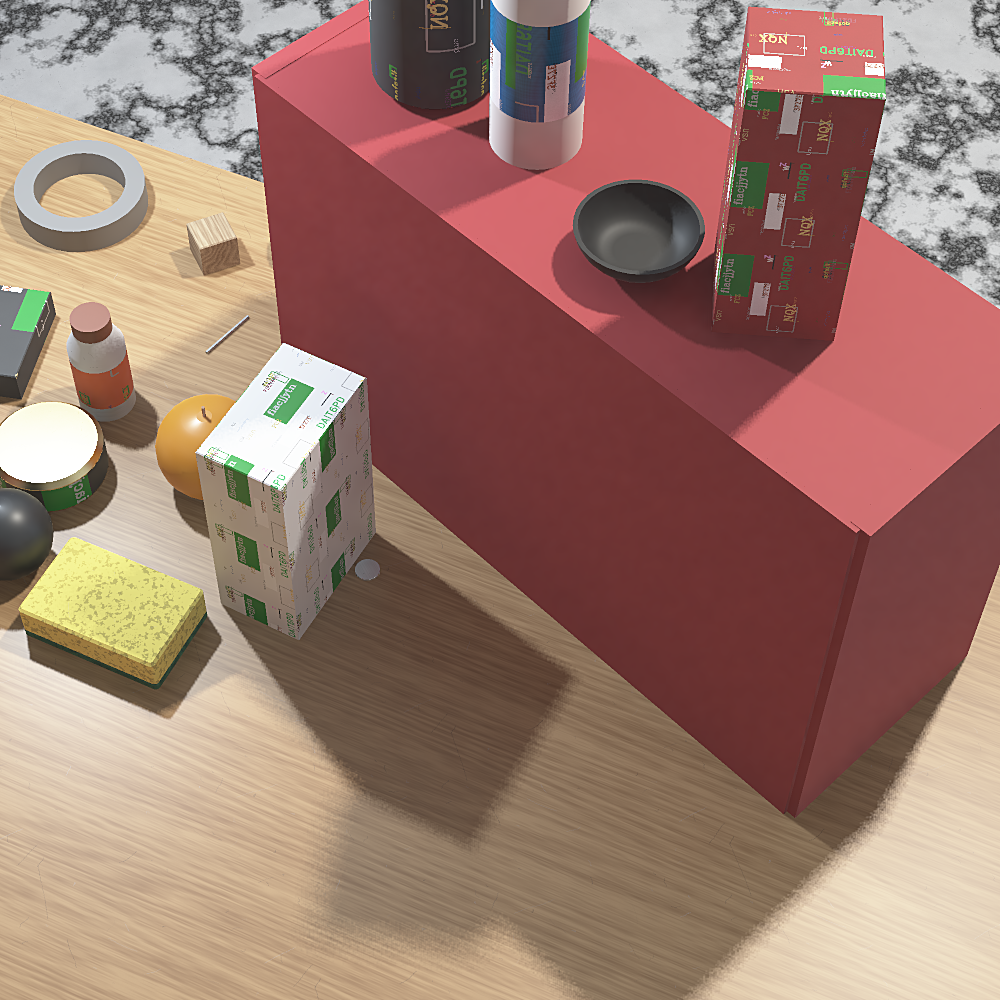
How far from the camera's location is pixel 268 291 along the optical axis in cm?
167.2

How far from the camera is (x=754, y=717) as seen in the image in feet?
4.41

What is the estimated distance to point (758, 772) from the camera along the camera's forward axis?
1383 mm

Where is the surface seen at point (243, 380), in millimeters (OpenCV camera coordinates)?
(-202, -94, 1615)

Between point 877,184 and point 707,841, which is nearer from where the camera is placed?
point 707,841

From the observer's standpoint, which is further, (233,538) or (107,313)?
(107,313)

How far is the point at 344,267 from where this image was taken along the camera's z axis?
1.41m

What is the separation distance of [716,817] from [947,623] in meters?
0.20

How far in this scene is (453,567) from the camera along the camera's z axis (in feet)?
4.95

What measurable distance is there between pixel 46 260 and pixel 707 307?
681mm

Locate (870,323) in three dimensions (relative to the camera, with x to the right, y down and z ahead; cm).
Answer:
(22.1, -10.5, 122.5)

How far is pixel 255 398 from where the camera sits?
4.506 feet

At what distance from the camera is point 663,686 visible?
1.42 metres

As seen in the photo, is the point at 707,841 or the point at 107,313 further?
the point at 107,313

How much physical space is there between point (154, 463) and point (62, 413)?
0.256 feet

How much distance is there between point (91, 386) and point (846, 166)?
0.68m

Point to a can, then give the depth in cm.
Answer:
(53, 453), 152.4 cm

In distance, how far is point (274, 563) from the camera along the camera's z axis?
4.604 ft
